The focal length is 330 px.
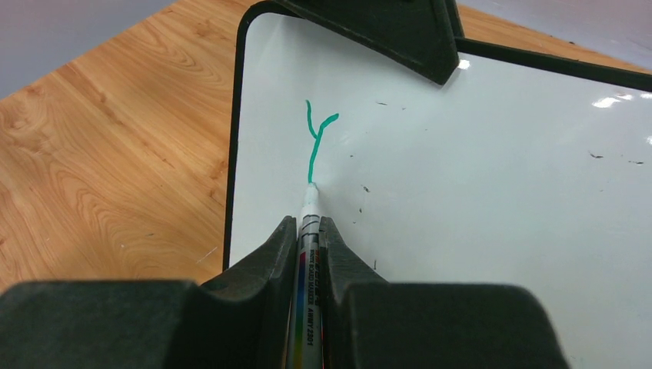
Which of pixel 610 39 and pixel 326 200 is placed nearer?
pixel 326 200

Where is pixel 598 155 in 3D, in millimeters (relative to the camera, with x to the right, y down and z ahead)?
(110, -11, 131)

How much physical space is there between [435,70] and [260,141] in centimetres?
10.4

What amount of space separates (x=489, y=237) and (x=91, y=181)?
0.384 m

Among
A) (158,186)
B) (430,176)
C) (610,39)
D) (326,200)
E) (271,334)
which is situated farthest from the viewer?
(610,39)

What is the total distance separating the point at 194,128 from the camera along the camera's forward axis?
386mm

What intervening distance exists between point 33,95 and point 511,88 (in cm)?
55.6

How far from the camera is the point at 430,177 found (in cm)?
16.2

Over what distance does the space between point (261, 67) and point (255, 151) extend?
4.9 cm

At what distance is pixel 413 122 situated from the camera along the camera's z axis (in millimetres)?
156

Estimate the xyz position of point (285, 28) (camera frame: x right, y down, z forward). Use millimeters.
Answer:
(-19, -78, 166)

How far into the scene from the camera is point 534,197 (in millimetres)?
145

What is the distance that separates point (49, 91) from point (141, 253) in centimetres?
30.2

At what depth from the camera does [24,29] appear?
0.447 m

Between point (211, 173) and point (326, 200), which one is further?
point (211, 173)

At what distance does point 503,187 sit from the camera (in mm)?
149

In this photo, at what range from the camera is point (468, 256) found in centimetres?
16.8

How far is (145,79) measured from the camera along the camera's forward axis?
1.437ft

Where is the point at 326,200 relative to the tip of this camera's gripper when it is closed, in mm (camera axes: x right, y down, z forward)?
(8, -9, 43)

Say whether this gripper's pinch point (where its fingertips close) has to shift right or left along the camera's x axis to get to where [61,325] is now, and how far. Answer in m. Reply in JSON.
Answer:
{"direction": "left", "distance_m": 0.019}

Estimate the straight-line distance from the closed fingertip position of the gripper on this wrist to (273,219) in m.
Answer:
0.070

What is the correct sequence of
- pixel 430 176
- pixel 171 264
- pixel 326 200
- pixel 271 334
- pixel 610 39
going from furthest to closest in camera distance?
1. pixel 610 39
2. pixel 171 264
3. pixel 326 200
4. pixel 430 176
5. pixel 271 334

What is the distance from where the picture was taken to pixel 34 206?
0.340 metres

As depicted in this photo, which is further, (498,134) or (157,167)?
(157,167)

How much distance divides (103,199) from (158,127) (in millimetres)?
102

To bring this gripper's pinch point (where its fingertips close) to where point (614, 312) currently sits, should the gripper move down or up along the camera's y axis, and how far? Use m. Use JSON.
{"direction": "down", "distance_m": 0.039}

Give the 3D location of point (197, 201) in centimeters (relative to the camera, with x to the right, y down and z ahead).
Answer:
(-12.7, 1.9, 33.2)
